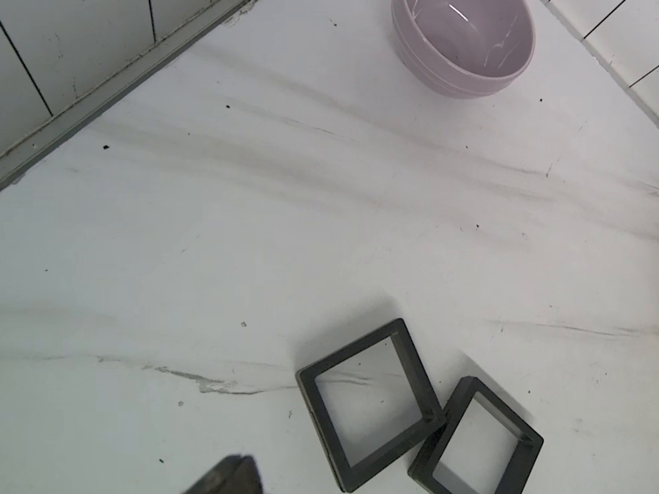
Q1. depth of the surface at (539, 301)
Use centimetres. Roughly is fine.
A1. about 33 centimetres

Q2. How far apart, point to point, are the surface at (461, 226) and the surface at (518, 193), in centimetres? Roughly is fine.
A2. about 7 centimetres

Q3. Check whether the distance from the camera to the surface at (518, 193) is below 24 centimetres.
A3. no

